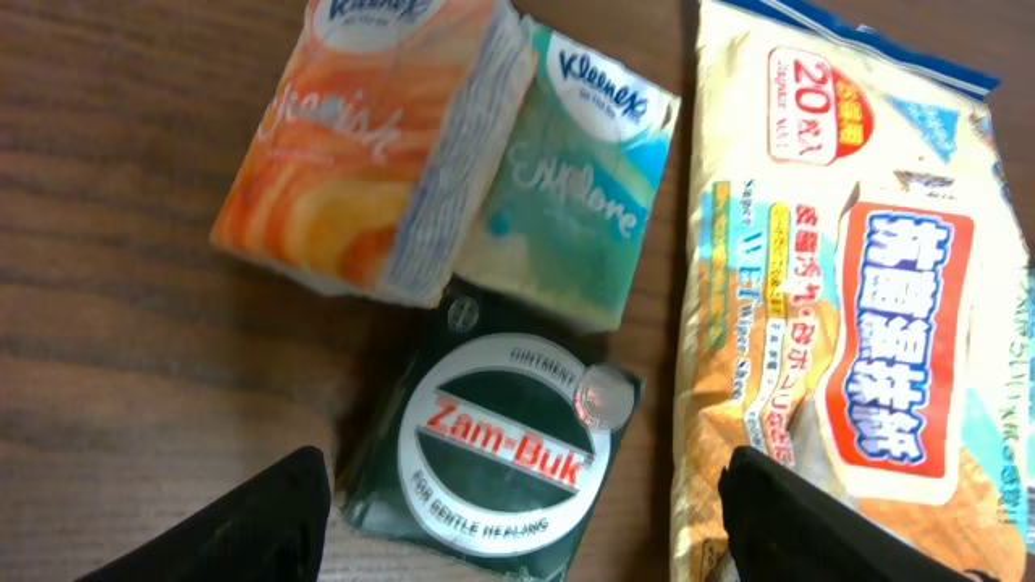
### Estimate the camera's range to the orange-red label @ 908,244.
Roughly 16.3 centimeters

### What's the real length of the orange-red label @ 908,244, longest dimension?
Roughly 8.0 centimeters

